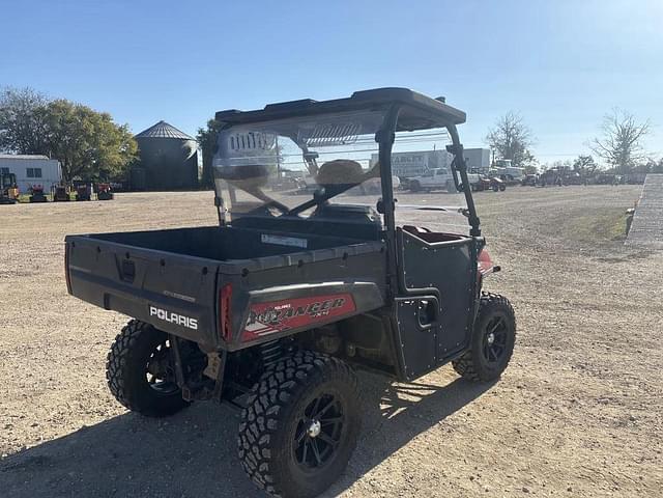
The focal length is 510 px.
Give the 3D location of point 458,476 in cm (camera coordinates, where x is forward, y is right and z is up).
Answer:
(297, 74, -132)

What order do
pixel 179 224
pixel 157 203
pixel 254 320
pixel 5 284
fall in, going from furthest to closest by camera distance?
pixel 157 203, pixel 179 224, pixel 5 284, pixel 254 320

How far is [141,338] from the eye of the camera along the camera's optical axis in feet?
11.4

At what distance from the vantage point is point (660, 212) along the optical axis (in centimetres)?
1558

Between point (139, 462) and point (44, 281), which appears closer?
point (139, 462)

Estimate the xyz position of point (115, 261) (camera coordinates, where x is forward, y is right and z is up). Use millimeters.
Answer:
(2811, -1186, -71)

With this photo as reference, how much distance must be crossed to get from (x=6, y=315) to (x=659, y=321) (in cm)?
754

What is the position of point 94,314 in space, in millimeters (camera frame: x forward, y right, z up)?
(5973, -2763, -768)

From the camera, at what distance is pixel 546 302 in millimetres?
6754

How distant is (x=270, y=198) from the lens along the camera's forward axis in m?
3.77

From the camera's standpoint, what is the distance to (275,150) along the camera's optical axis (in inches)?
147

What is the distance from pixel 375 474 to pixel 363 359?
73cm

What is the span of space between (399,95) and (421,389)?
7.51ft

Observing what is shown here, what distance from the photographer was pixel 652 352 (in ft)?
16.1

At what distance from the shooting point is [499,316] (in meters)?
4.19

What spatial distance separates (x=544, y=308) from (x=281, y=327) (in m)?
5.02

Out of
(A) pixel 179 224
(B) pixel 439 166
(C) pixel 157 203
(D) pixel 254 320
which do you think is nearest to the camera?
(D) pixel 254 320

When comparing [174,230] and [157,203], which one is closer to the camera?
[174,230]

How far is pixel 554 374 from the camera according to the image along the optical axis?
4.41 meters

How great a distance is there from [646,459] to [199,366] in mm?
2849

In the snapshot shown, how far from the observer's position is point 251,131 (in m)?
3.78

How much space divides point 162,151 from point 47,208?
31.1 m

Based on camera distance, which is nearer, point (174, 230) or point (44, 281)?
point (174, 230)
